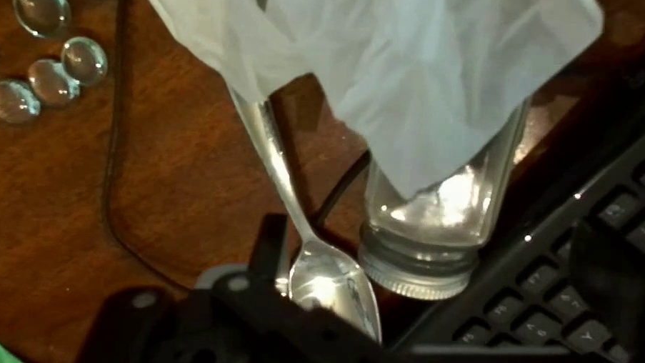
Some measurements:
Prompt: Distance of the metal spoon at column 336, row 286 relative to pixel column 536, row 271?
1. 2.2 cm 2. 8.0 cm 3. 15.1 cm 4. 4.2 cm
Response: 2

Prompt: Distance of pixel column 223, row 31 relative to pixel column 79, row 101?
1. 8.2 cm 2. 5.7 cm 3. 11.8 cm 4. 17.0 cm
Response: 1

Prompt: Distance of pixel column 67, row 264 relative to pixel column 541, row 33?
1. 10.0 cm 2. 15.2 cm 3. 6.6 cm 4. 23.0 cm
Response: 4

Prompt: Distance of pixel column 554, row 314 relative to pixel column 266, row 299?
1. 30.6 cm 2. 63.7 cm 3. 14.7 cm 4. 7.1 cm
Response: 3

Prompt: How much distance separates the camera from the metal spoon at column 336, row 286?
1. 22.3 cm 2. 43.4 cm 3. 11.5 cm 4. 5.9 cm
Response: 1

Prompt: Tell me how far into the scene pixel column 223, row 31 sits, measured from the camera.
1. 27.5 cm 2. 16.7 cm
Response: 2

